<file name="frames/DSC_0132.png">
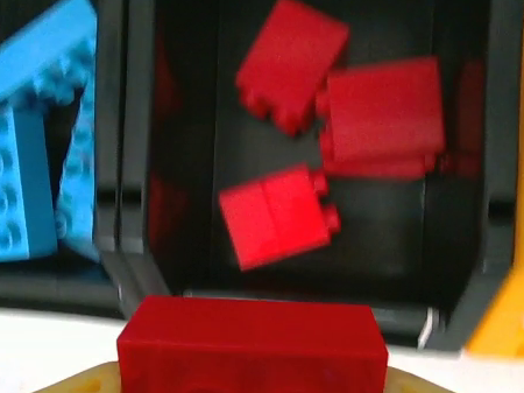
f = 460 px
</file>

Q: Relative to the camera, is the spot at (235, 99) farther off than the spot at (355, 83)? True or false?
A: true
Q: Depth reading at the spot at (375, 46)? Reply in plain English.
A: Approximately 21.2 cm.
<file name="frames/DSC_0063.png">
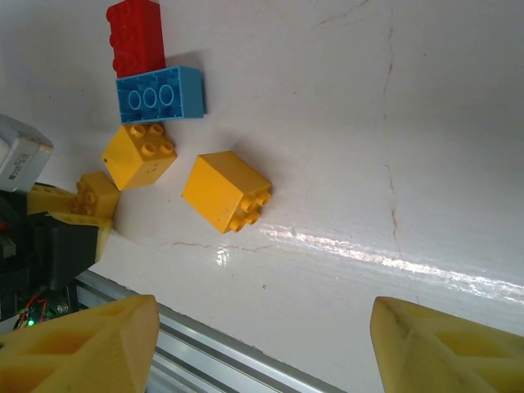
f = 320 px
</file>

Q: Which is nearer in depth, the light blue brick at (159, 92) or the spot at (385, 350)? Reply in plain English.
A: That would be the spot at (385, 350).
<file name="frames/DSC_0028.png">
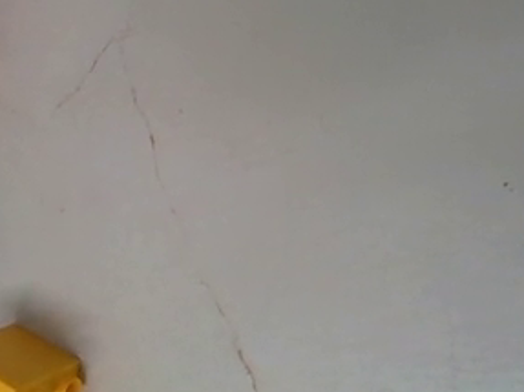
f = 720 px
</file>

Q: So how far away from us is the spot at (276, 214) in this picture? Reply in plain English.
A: Somewhere near 20.5 cm.
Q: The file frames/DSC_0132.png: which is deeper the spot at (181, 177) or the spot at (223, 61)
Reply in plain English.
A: That's the spot at (223, 61).
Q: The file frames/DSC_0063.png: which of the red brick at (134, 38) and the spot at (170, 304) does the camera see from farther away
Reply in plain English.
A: That would be the spot at (170, 304).
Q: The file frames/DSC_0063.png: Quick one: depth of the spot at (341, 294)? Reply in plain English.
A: Around 19.1 cm.
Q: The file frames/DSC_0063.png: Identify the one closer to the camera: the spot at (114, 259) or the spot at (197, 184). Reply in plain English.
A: The spot at (197, 184) is in front.
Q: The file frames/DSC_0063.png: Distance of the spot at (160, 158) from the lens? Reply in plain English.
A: I'd estimate 22.8 cm.
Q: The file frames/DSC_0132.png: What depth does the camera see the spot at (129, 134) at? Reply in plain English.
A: It's roughly 14.8 cm from the lens.
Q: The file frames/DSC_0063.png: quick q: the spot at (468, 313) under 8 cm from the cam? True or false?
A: false
